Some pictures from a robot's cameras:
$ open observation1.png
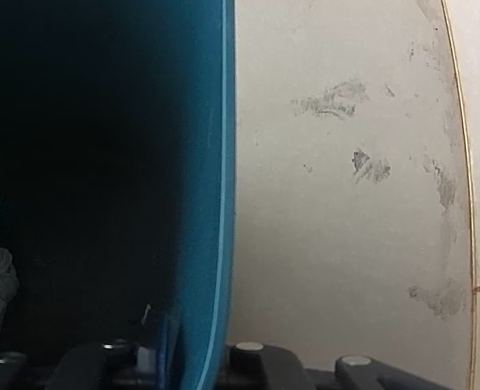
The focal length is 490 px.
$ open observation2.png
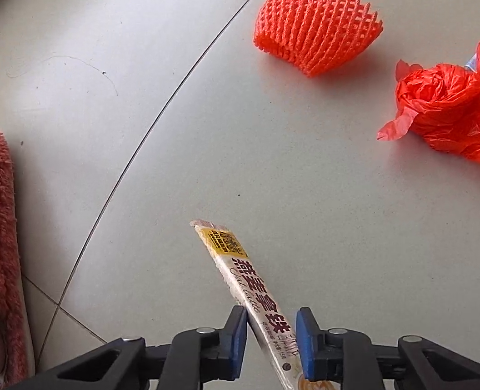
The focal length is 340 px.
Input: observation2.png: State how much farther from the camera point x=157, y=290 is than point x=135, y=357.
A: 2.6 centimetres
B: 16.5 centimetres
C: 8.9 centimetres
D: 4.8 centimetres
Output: B
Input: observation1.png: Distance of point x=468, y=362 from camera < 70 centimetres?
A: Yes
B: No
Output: A
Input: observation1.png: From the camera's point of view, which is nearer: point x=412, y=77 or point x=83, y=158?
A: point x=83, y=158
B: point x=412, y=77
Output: A
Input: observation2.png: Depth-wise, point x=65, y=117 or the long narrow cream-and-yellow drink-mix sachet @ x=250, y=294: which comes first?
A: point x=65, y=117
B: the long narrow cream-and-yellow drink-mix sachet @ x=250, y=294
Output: B
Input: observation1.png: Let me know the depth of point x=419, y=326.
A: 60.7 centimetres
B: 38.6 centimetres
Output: B
